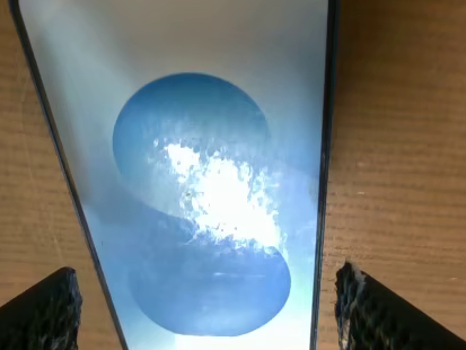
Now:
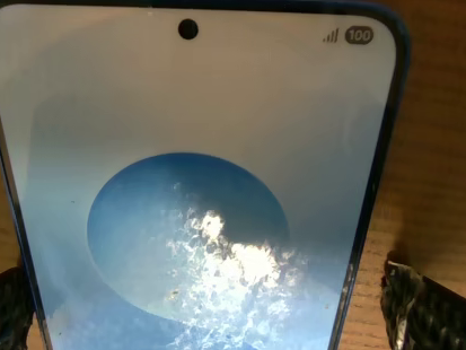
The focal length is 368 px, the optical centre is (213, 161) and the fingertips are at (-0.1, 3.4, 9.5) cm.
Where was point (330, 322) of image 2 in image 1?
[314, 206]
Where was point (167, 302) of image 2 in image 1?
[182, 203]
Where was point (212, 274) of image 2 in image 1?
[215, 174]
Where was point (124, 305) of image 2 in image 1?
[150, 211]
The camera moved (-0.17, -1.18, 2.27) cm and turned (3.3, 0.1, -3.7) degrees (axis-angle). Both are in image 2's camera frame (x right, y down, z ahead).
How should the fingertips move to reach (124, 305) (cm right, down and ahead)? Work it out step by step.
In image 1: (150, 211)
Lens distortion: small
Corrected for the turn = (150, 211) rotated by (-3.3, -0.1, 3.7) degrees = (145, 229)
Shift in y = 229 − 305 = -76 px
Pixels from centre = 229 − 161 = 68 px
Depth = (focal length × move down − pixels from centre × move ahead) ÷ shift = (368 × (-1.18) − 68 × 2.27) ÷ (-76) = (-434.24 − 154.36) ÷ (-76) = -588.6 ÷ (-76) = 7.7 cm
Right of the camera = (x − centre x) × depth ÷ focal length = (124 − 213) × 7.7 ÷ 368 = -1.9 cm
Down from the camera = (y − centre y) × depth ÷ focal length = (305 − 161) × 7.7 ÷ 368 = 3.0 cm
From the fingertips = (right, down, depth) − fingertips = (-1.9, 3.0, 7.7) − (-0.1, 3.4, 9.5) = (-1.8, -0.4, -1.8) cm
Between the fingers? maybe
